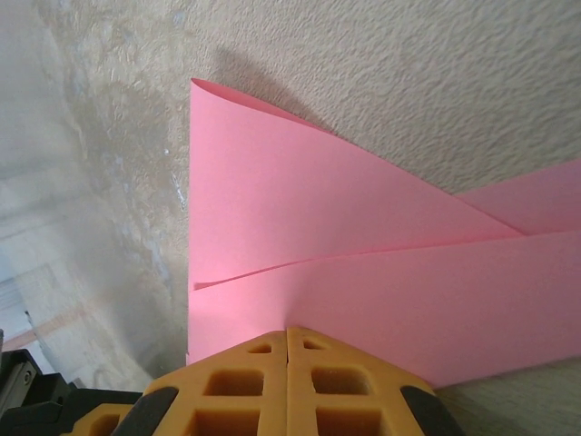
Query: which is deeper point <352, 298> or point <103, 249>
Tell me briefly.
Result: Of the two, point <352, 298> and point <103, 249>, the farther is point <103, 249>.
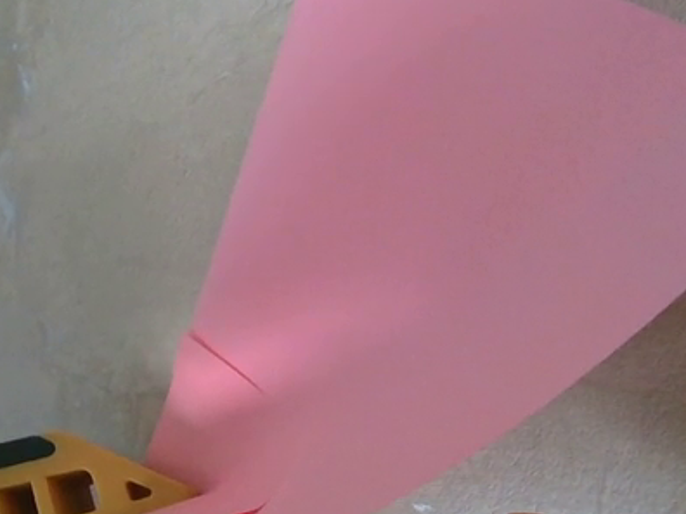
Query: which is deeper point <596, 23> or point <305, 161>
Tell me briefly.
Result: Of the two, point <596, 23> and point <305, 161>, the farther is point <305, 161>.
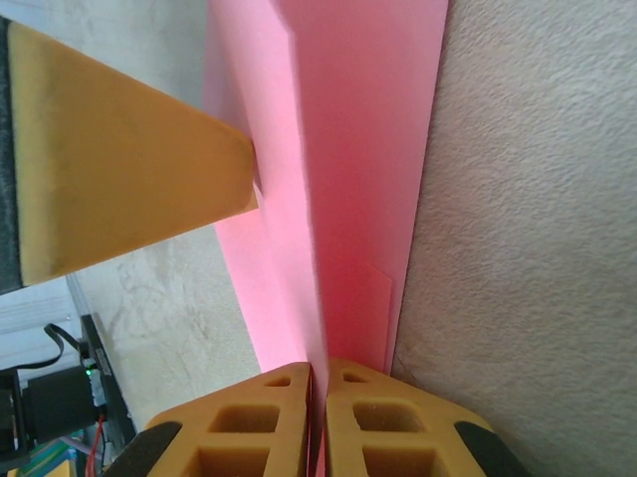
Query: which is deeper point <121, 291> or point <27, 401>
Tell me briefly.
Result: Of the two, point <121, 291> and point <27, 401>, the farther is point <27, 401>.
